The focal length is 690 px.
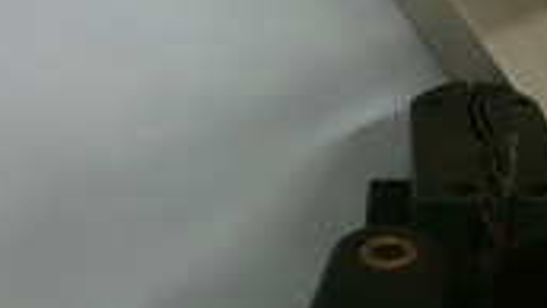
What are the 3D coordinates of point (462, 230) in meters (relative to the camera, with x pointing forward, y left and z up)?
(0.077, -0.022, -0.009)

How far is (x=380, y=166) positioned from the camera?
14.2 centimetres

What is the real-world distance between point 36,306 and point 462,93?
0.09 meters

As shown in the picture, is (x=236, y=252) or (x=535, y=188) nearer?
(x=535, y=188)

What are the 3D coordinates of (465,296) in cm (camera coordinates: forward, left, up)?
(7.8, -2.2, -1.7)

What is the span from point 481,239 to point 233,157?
0.243 ft

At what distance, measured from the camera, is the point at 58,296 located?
0.454 feet

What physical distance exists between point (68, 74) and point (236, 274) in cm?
5.4

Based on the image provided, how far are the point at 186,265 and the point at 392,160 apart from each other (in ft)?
0.15

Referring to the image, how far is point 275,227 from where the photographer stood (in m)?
0.14

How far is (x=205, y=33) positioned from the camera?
0.494 feet

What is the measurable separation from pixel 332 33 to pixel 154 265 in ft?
0.19

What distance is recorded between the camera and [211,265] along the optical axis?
0.14 metres

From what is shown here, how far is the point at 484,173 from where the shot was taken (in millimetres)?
82

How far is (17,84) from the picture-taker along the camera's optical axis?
15.0 cm

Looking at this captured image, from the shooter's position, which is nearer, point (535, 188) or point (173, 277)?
point (535, 188)

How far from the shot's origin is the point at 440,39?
13.8 cm

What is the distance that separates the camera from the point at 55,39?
15.2 cm

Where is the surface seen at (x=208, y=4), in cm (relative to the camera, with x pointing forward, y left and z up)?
(15.2, 1.3, 3.2)

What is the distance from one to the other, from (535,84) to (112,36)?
0.09 m
